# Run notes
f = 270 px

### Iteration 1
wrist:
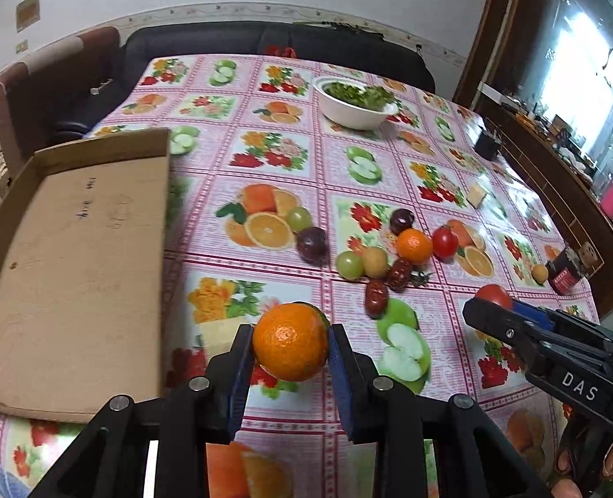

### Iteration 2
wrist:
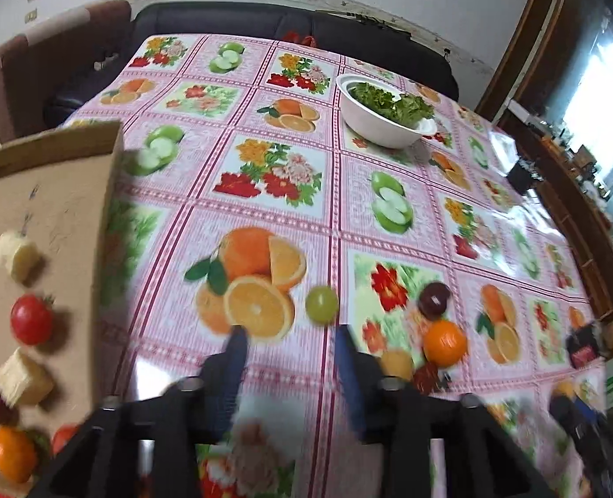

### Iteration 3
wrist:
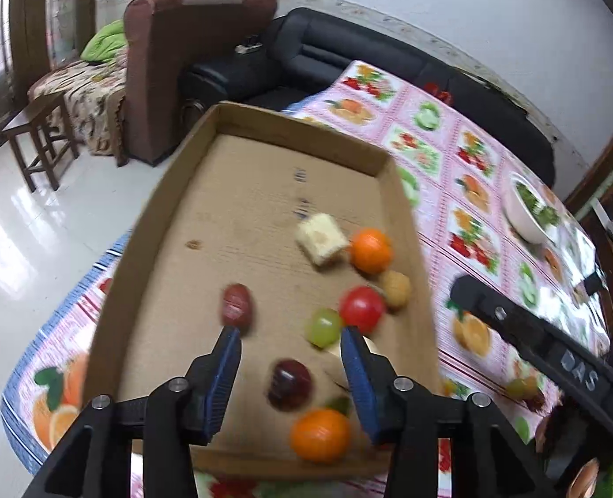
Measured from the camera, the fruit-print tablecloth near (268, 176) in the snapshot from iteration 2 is 25 cm away.
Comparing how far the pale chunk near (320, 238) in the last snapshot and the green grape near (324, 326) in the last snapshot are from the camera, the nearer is the green grape.
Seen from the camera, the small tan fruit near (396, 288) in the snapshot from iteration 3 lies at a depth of 20 cm.
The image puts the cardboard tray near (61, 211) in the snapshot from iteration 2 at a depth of 16 cm.
